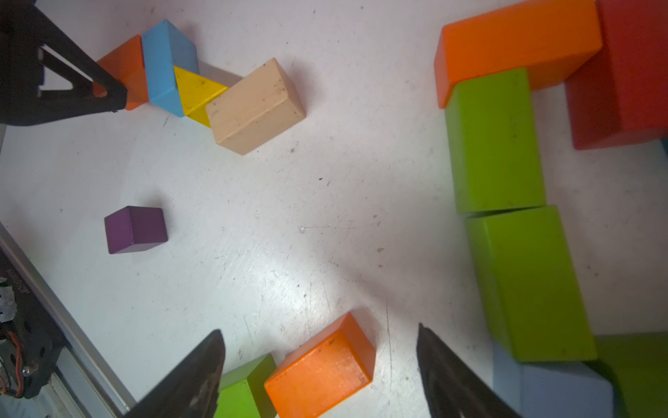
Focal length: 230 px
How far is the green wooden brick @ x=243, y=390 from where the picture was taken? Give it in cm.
~14.5 cm

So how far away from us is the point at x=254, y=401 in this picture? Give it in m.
~0.143 m

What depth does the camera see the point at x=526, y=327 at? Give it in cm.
~10.4 cm

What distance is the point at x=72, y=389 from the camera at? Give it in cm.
~23.5 cm

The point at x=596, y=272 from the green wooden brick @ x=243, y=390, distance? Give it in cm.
~20.7 cm

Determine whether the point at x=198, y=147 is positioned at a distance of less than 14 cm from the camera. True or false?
false

